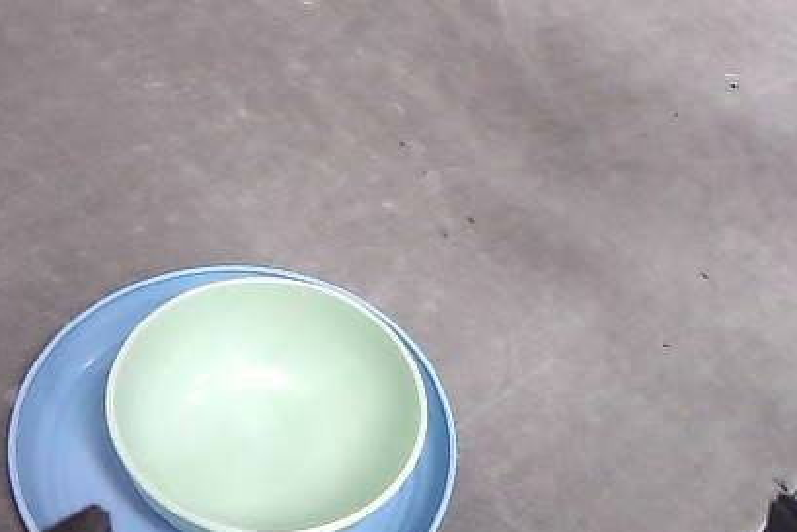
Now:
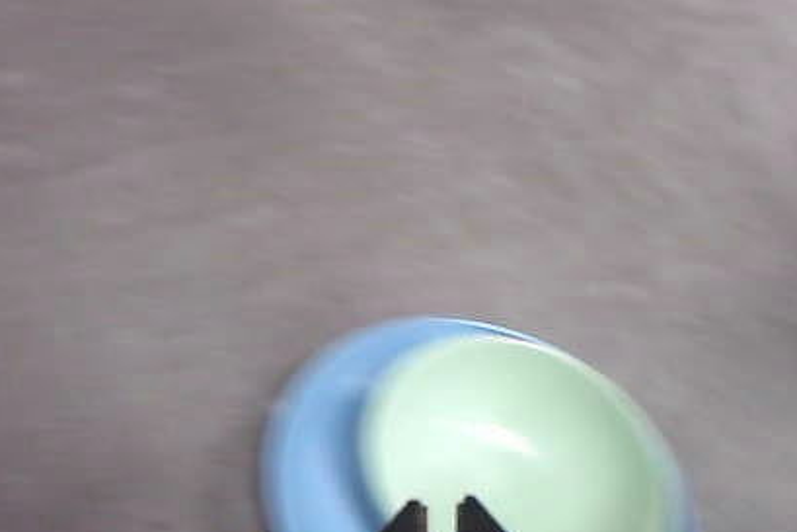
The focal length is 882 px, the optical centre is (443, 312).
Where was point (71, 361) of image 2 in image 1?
out of view
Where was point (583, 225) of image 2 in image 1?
[334, 148]
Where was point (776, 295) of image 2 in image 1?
[530, 188]
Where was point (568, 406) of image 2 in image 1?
[323, 334]
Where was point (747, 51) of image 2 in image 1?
out of view
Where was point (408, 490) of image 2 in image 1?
[166, 449]
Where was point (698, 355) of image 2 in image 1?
[458, 260]
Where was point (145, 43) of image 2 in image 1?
out of view
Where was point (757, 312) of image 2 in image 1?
[512, 208]
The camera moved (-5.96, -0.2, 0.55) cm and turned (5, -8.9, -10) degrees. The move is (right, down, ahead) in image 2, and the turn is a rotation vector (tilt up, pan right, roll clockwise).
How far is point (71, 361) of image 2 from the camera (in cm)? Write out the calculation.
Match in image 1: out of view, so can't triangulate
Depth ≈ 44.1 cm
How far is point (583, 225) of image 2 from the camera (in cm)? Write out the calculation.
Match in image 1: (334, 148)
Lens distortion: small
Without the rotation = (334, 148) rotated by (-5, 8.9, 10) degrees = (494, 223)
Disparity in x = 494 - 583 = -89 px
Pixels from centre = 494 - 443 = 51 px
Depth = (focal length * move right - pixels from centre * move ahead) / disparity = (882 * (-5.96) - 51 * 0.55) / (-89) = (-5256.72 - 28.05) / (-89) = -5284.77 / (-89) = 59.4 cm
